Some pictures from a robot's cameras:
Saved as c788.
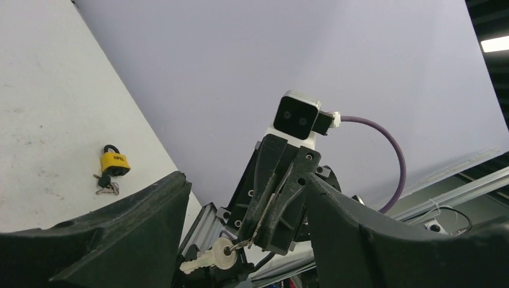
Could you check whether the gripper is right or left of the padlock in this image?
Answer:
Right
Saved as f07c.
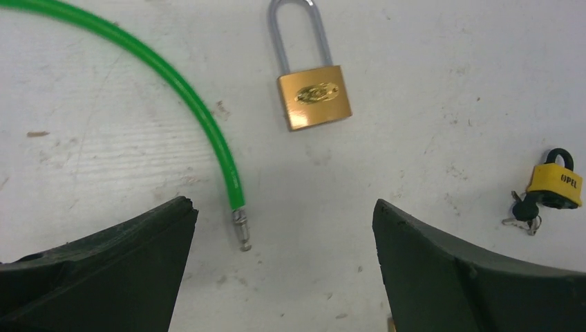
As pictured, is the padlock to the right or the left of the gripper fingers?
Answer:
Right
